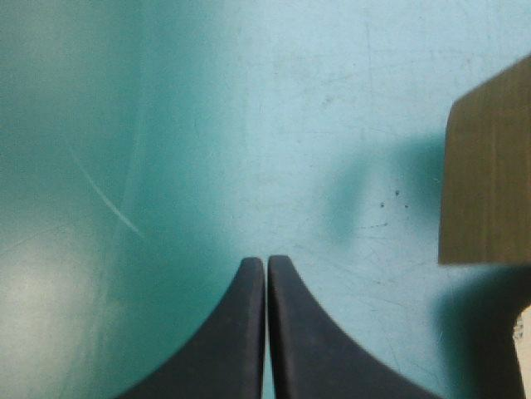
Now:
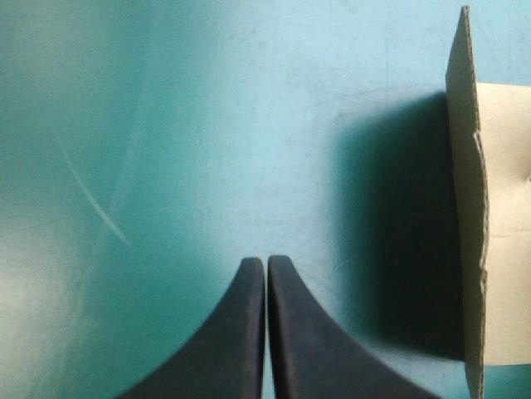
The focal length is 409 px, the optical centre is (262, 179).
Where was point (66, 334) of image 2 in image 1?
[95, 320]
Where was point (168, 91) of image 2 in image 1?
[164, 92]
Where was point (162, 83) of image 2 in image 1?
[158, 86]
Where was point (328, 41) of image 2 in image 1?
[311, 30]
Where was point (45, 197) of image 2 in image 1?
[63, 200]
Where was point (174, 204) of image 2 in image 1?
[180, 196]
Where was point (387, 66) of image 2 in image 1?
[368, 49]
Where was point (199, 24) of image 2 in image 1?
[188, 26]
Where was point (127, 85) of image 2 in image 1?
[126, 90]
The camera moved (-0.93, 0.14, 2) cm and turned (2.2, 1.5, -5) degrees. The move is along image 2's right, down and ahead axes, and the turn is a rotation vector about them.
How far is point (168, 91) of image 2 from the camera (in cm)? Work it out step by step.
In image 1: (164, 92)
Lens distortion: small
Without the rotation = (164, 92) rotated by (-2.2, -1.5, 5) degrees = (161, 99)
Disparity in y = 99 - 91 = 8 px, too small to triangulate
Depth by eye: about 25.1 cm
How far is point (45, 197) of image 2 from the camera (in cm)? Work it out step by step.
In image 1: (63, 200)
Lens distortion: small
Without the rotation = (63, 200) rotated by (-2.2, -1.5, 5) degrees = (47, 198)
Disparity in x = 47 - 45 = 2 px, too small to triangulate
Depth by eye: about 22.7 cm
